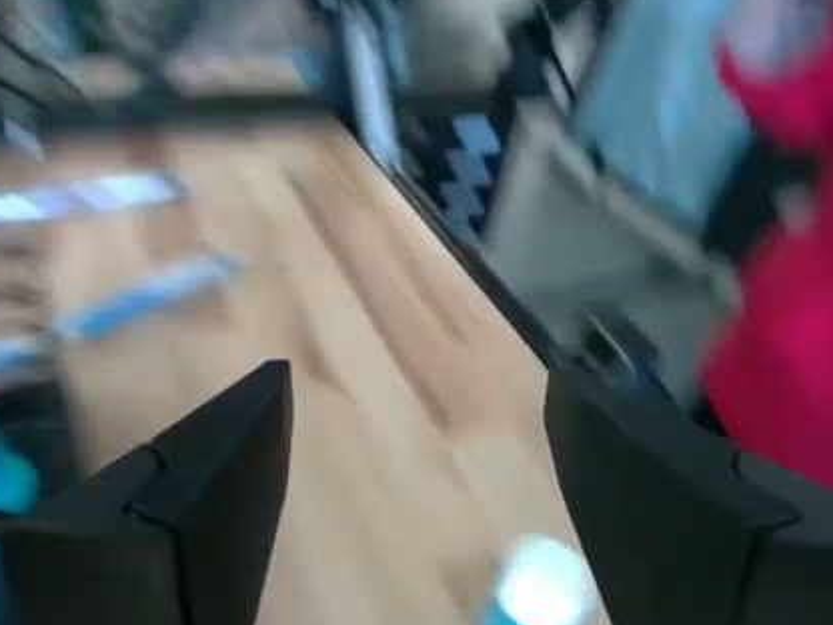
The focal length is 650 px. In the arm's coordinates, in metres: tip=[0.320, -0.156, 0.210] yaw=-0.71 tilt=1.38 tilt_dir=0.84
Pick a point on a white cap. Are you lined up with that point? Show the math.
White cap: pixel (545, 593)
Where the gripper would land if lowered vertically: below the picture
Error right in the picture ≈ 0.062 m
Error up in the picture ≈ 0.043 m
Picture right, in the arm's axes = (cos(yaw), sin(yaw)) = (cos(-0.71), sin(-0.71)) = (0.758, -0.652)
Picture up, in the arm's axes = (-sin(yaw), cos(yaw)) = (0.652, 0.758)
Move = error right * picture right + error up * picture up = 0.062 * (0.758, -0.652) + 0.043 * (0.652, 0.758) = (0.075, -0.008) m
Target = tip + move = (0.320, -0.156) + (0.075, -0.008) = (0.395, -0.164) m
Distance to move = sqrt(0.075^2 + (-0.008)^2) = 0.075 m
Lined up (within 0.02 m)? 0.075 >= 0.02, so no
